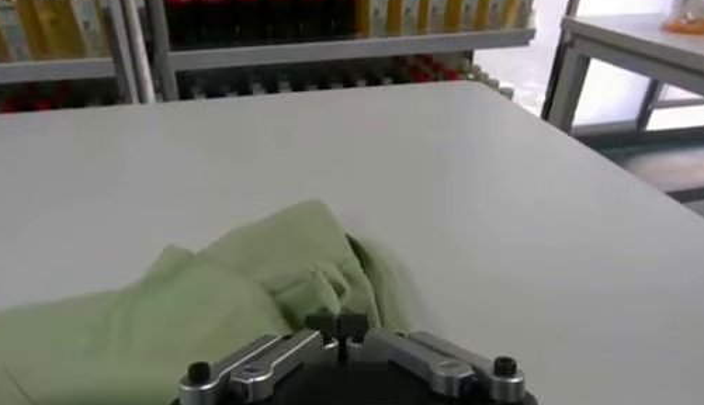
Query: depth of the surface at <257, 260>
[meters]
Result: 0.26
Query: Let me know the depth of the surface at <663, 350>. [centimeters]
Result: 24
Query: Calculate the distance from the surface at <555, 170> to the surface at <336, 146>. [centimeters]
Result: 20
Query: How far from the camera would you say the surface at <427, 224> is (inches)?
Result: 13
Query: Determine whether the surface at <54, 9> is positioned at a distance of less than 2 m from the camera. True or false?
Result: true
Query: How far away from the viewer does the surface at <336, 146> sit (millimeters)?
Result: 444
